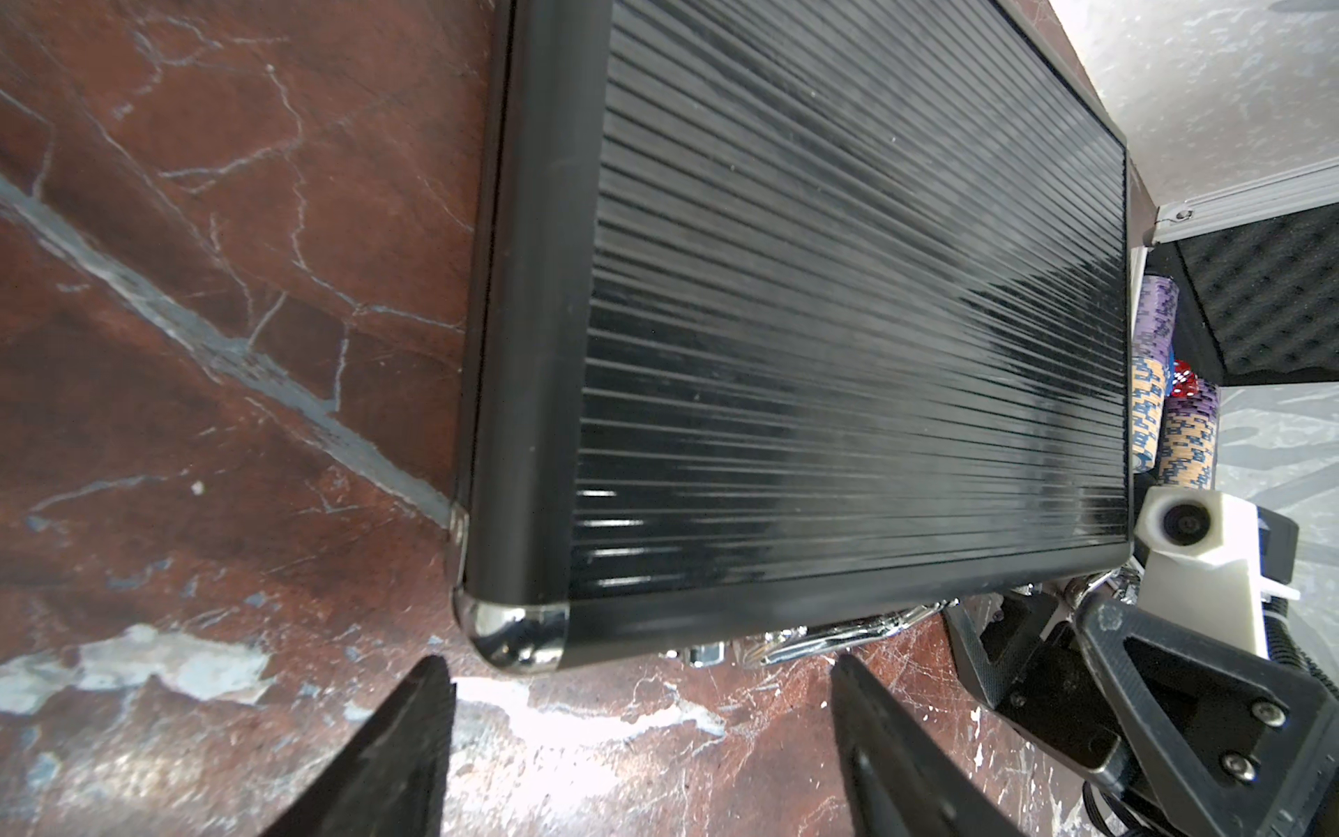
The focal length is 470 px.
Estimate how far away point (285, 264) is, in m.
0.11
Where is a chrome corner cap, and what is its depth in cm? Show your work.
Location: (515, 642)
Edges: (460, 626), (565, 642)
Size in pixels = sqrt((565 - 460)^2 + (642 - 626)^2) = 106 px
True size: about 1.7 cm
Depth = focal length * true size / size in pixels = 470 * 1.7 / 106 = 7.5 cm
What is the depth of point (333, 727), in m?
0.12
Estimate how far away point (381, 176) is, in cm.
12.2
